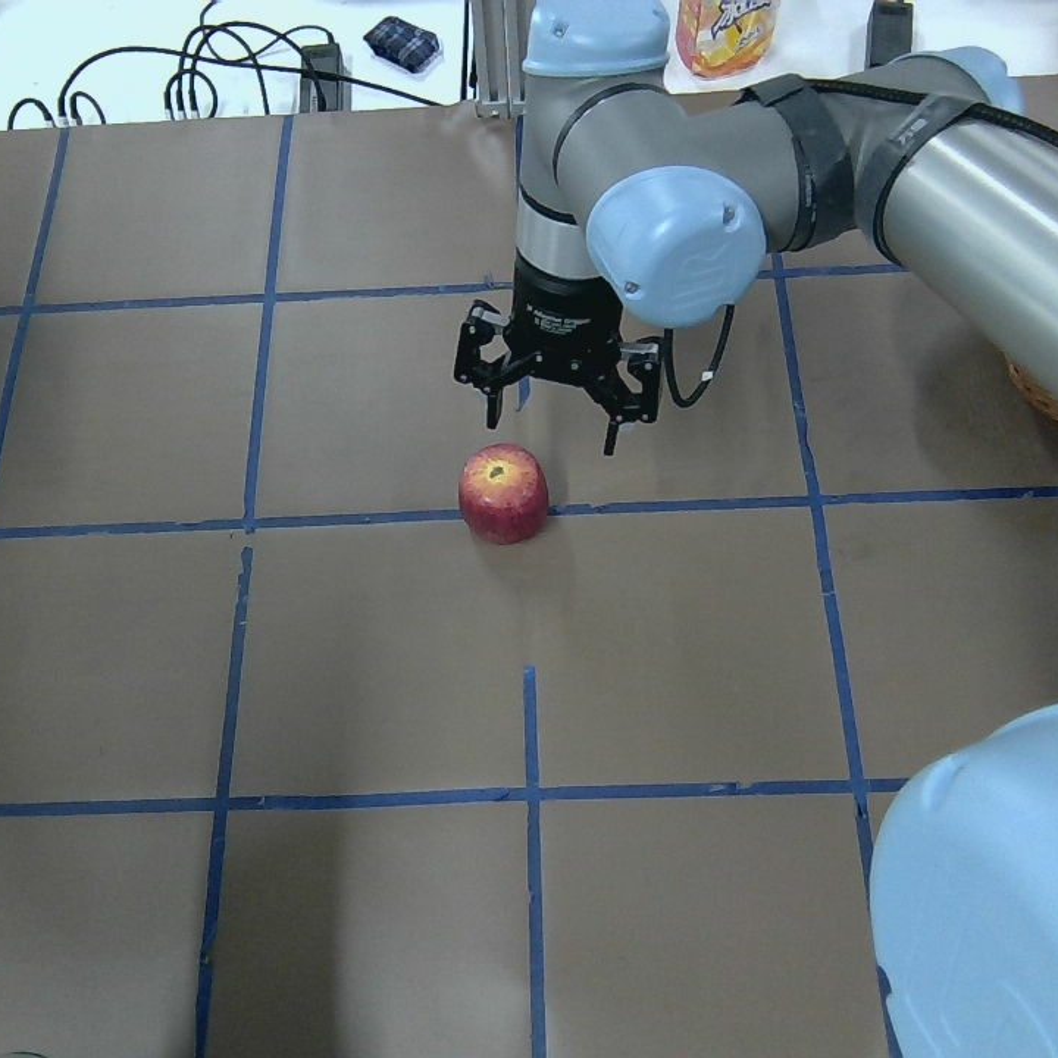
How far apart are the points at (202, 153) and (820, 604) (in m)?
0.776
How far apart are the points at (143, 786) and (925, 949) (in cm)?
67.6
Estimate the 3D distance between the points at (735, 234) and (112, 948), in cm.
65.9
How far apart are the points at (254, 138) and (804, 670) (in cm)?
77.6
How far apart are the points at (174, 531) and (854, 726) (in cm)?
59.0
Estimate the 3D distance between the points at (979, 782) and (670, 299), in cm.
31.4
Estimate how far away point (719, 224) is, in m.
0.468
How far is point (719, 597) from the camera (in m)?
0.841
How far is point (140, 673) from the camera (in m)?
0.841
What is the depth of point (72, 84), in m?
1.207
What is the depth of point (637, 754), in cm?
79.4
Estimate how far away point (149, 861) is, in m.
0.777
